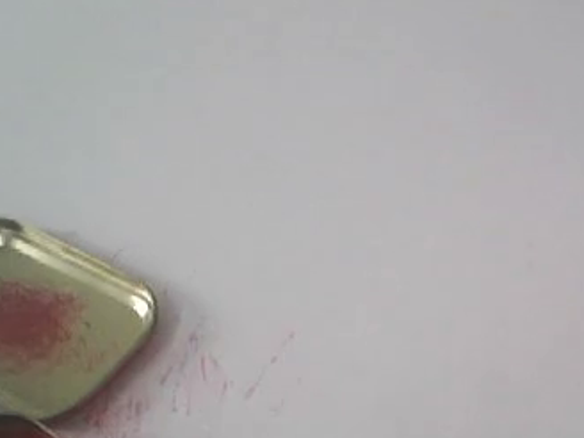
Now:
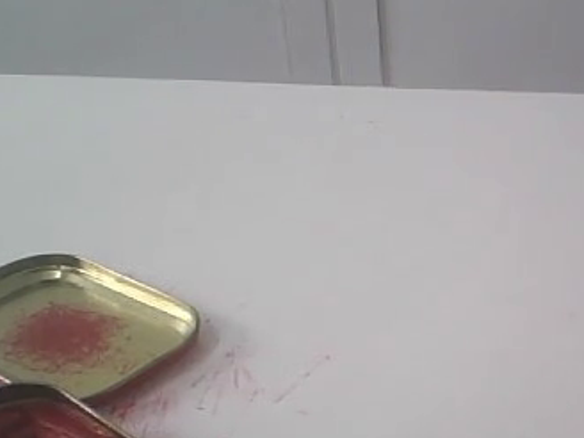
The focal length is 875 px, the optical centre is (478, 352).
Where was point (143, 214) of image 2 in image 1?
[74, 147]
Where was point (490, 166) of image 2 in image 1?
[441, 59]
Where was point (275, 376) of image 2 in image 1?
[243, 365]
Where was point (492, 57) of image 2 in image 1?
out of view
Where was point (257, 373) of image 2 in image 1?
[224, 361]
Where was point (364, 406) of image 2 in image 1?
[334, 399]
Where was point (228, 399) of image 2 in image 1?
[200, 396]
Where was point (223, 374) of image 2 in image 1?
[191, 365]
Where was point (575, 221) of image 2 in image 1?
[534, 139]
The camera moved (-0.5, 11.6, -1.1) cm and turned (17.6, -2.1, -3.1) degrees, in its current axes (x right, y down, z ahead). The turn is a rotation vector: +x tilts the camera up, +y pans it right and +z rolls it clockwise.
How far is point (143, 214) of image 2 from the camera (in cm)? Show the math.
Same point in image 1: (74, 147)
Lens distortion: small
With the camera's turn undone = (74, 147) rotated by (-17.6, 2.1, 3.1) degrees = (127, 401)
Disparity in y = 401 - 214 = 187 px
Pixels from centre = 401 - 352 = 49 px
Depth = (focal length * move down - pixels from centre * move ahead) / disparity = (875 * 11.6 - 49 * (-1.1)) / 187 = (10150 - (-53.9)) / 187 = 10203.9 / 187 = 54.6 cm
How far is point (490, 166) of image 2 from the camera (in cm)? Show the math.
Same point in image 1: (441, 59)
Lens distortion: small
With the camera's turn undone = (441, 59) rotated by (-17.6, 2.1, 3.1) degrees = (482, 337)
Disparity in y = 337 - 166 = 171 px
Pixels from centre = 337 - 352 = -15 px
Depth = (focal length * move down - pixels from centre * move ahead) / disparity = (875 * 11.6 - (-15) * (-1.1)) / 171 = (10150 - 16.5) / 171 = 10133.5 / 171 = 59.3 cm
